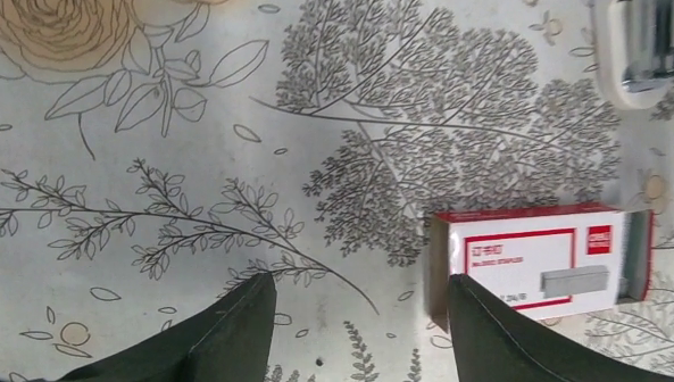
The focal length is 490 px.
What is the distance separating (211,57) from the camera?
0.480 feet

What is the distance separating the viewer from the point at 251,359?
0.116 m

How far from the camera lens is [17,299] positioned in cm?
14.0

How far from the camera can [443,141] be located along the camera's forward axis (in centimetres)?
16.4

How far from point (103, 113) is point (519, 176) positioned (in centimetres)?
13.5

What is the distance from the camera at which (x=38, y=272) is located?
0.141 m

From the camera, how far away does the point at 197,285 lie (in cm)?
15.1

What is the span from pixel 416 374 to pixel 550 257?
0.205ft

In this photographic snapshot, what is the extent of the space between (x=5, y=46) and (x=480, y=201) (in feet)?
0.484

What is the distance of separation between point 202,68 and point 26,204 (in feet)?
0.200

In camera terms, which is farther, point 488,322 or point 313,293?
point 313,293

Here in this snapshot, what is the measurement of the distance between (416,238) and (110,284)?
9.6 centimetres

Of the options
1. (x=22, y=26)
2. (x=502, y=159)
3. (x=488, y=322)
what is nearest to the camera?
(x=488, y=322)

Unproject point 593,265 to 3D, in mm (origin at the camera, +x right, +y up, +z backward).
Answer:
(90, -26, -164)

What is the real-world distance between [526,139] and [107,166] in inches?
5.36

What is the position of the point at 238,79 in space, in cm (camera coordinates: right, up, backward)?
(-2.9, 3.3, -14.8)

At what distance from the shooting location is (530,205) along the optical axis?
174mm

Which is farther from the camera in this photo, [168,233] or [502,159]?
[502,159]

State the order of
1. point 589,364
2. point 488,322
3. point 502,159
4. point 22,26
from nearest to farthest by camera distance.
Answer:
point 589,364 → point 488,322 → point 22,26 → point 502,159

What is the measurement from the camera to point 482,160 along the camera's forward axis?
16.8 centimetres

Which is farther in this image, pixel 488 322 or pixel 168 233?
pixel 168 233

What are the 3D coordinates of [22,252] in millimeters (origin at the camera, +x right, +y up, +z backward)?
(-87, -17, -140)

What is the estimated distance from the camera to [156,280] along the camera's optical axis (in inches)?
5.82
